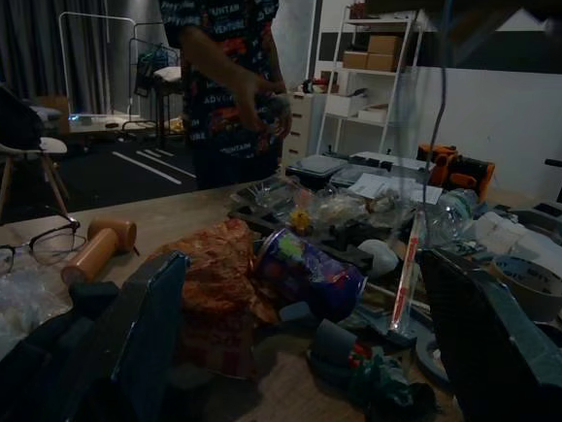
What's farther from the viewpoint: the person at <231, 67> or point <382, 281>?
person at <231, 67>
Let me know the depth of point <521, 275>. In mm, please. No need to be exact. Just the number.
461
what depth is point <345, 162> at
In mm, please. No need to be exact. Just the number.
875
